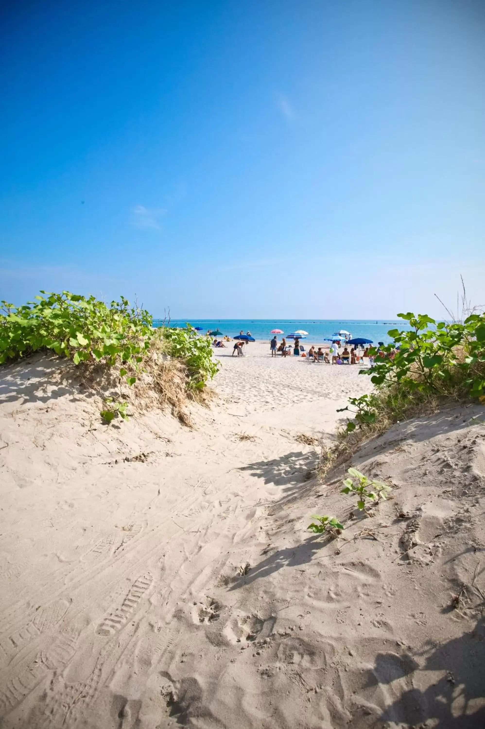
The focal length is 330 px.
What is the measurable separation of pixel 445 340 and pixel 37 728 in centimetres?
481

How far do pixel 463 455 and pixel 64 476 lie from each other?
15.0 feet

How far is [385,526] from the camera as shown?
2545 mm

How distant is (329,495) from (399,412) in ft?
6.03

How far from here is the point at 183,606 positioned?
2447 millimetres

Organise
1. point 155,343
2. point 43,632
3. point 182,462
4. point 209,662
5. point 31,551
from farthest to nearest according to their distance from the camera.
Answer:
point 155,343, point 182,462, point 31,551, point 43,632, point 209,662

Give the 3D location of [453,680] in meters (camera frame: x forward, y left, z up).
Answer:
(1.53, -0.97, -1.46)

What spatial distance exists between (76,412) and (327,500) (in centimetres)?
402

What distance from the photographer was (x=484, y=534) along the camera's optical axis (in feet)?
6.93

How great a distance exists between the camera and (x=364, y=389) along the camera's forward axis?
12.7m

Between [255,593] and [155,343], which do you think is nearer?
[255,593]

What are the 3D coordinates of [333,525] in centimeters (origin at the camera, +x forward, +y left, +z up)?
(260, -72, -127)

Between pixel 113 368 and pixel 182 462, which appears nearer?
pixel 182 462

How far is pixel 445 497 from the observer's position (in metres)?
2.56

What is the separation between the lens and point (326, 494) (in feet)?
11.1

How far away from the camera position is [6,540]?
3.28 meters

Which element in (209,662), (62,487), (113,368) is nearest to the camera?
(209,662)

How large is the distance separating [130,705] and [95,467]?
10.4 feet

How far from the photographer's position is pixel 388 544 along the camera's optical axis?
2.37 m

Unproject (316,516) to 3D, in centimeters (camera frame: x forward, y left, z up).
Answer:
(295, -66, -135)

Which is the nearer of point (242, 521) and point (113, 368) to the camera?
point (242, 521)

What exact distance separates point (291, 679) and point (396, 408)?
11.7 ft

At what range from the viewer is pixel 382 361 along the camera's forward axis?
4570 millimetres
